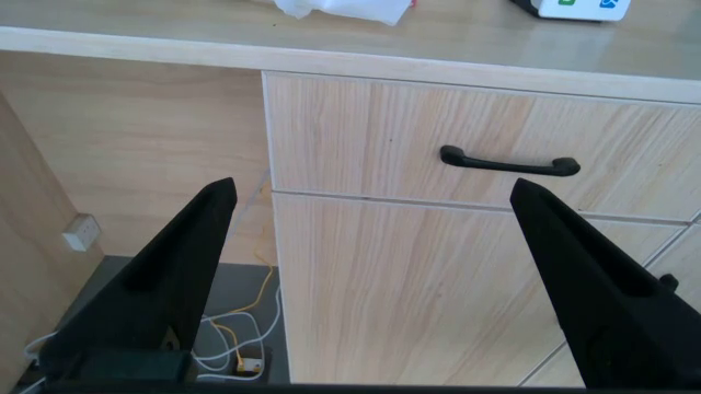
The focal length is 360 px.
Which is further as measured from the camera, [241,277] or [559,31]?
[241,277]

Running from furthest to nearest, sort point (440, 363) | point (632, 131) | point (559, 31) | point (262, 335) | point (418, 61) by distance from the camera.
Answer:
point (262, 335)
point (440, 363)
point (559, 31)
point (632, 131)
point (418, 61)

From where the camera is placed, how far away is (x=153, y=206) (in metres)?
1.088

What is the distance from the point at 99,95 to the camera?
2.780 ft

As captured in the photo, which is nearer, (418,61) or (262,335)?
(418,61)

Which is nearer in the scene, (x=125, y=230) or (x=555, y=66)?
(x=555, y=66)

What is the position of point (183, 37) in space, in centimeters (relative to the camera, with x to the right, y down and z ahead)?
(-12.3, -12.4, 27.2)

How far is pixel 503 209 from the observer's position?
37.0 centimetres

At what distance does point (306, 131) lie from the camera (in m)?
0.311

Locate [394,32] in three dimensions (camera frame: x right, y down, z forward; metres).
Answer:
(0.037, -0.144, 0.306)

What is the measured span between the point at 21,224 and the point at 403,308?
100.1 cm

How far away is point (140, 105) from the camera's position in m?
0.861

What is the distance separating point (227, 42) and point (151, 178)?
0.874 m

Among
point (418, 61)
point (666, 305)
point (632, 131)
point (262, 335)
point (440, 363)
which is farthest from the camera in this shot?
point (262, 335)

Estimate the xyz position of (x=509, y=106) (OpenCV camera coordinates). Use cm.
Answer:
(12.6, -7.8, 29.0)

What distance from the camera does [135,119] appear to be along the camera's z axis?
88.8 centimetres

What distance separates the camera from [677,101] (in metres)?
0.285

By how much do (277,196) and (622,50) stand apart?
13.05 inches

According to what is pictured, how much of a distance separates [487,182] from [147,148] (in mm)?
892

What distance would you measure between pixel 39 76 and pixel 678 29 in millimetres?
1116

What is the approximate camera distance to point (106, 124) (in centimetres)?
89.9

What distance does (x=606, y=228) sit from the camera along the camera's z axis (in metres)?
0.384

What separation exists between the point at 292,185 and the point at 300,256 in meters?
0.110
